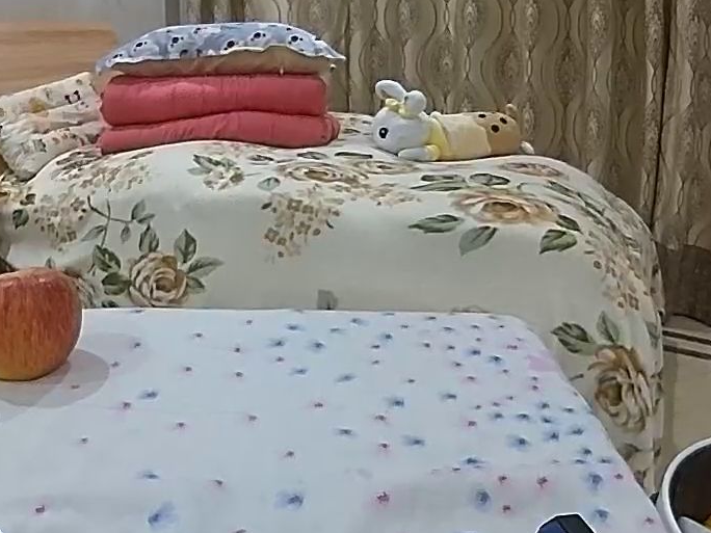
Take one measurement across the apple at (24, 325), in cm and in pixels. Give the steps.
True span ~ 7.9 cm
Edge pixels: (11, 272), (37, 377)
Span in the image = sqrt((37 - 11)**2 + (377 - 272)**2) = 108 px
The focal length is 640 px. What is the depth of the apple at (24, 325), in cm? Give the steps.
Depth = focal length * true span / span in the image = 640 * 7.9 / 108 = 46.8 cm
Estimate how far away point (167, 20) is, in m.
2.40
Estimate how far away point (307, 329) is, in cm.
53.7
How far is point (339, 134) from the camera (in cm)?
173.8
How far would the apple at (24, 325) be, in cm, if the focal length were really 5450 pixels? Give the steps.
Depth = focal length * true span / span in the image = 5450 * 7.9 / 108 = 398.7 cm
